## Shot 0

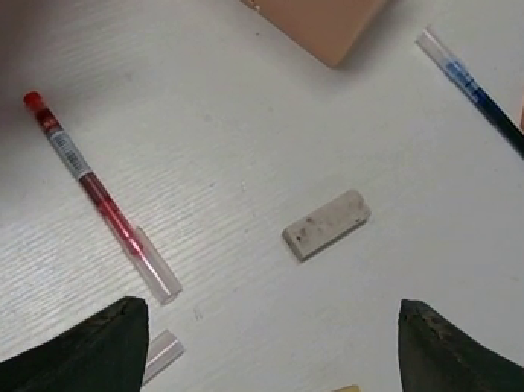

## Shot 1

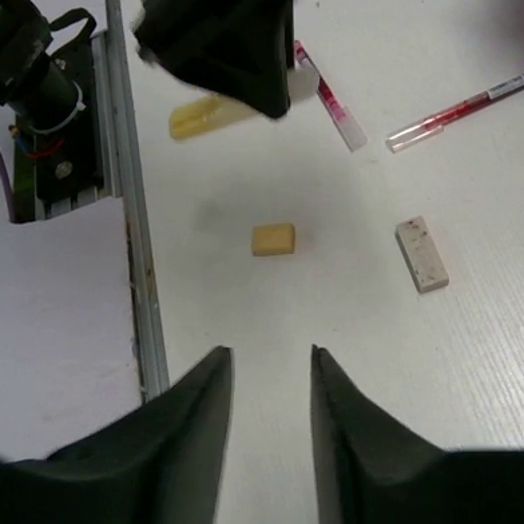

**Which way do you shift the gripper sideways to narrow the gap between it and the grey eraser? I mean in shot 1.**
right

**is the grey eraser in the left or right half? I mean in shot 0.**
right

